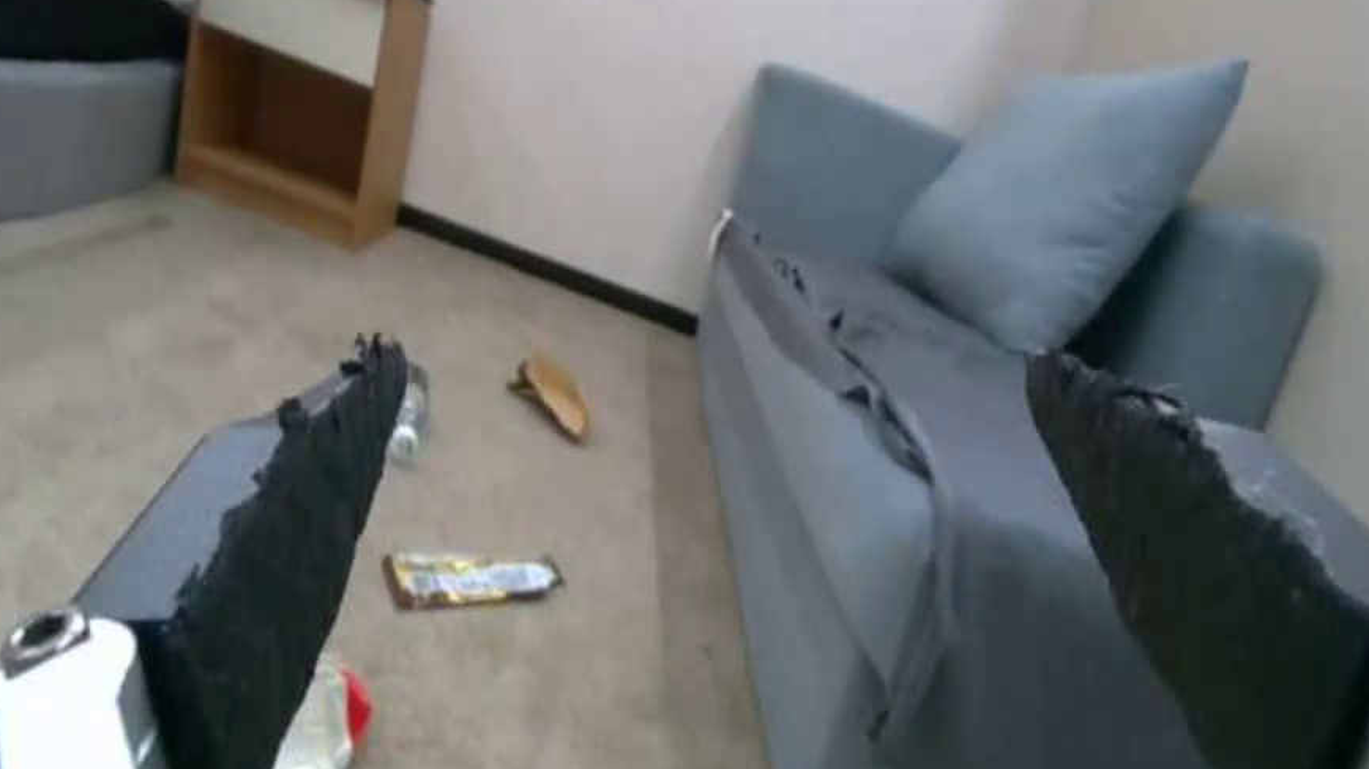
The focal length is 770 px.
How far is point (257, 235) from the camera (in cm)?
156.1
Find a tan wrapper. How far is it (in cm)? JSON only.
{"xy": [554, 394], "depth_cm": 128.9}
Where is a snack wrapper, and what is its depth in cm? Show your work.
Pixel: (473, 577)
Edges: (388, 581), (562, 581)
Apparent size = 562 - 388 = 174 px
Real size ~ 19.7 cm
Depth = focal length * real size / apparent size = 770 * 19.7 / 174 = 87.2 cm
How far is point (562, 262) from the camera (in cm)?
203.9
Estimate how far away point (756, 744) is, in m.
0.798
